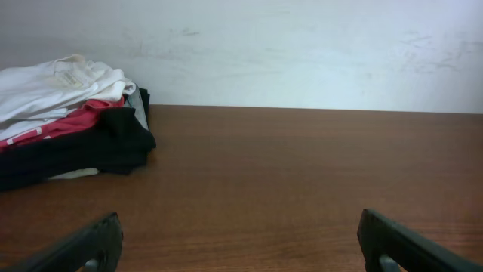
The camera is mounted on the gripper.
So is the white shirt @ (53, 91) left of the fingers, or right of them? left
From the wrist camera view, how far is the black garment @ (91, 147) from the fingertips? ~353 mm
What is the separation between the fingertips and the red garment @ (61, 128)? ~399 mm
Along the approach direction, how far is the white shirt @ (53, 91) past the fingertips? ~296 mm
